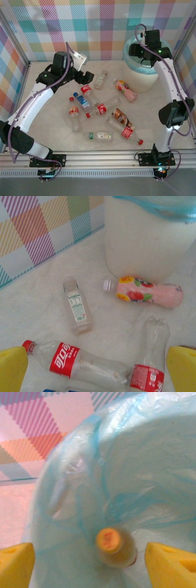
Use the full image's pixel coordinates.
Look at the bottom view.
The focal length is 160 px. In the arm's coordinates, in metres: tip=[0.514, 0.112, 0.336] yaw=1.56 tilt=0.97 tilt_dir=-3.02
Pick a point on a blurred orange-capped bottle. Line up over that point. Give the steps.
Blurred orange-capped bottle: pixel (113, 549)
Going straight down, the gripper lands at: (116, 570)
Error right in the picture ≈ 0.009 m
Error up in the picture ≈ 0.016 m
Picture right, in the arm's axes = (cos(yaw), sin(yaw)) = (cos(1.56), sin(1.56)) = (0.011, 1.000)
Picture up, in the arm's axes = (-sin(yaw), cos(yaw)) = (-1.000, 0.011)
Move = error right × picture right + error up × picture up = 0.009 × (0.011, 1.000) + 0.016 × (-1.000, 0.011) = (-0.016, 0.009) m
Goal = tip + move = (0.514, 0.112) + (-0.016, 0.009) = (0.498, 0.121) m
Distance to move = √((-0.016)² + 0.009²) = 0.018 m
Already lined up (within 0.02 m)? 0.018 < 0.02, so yes
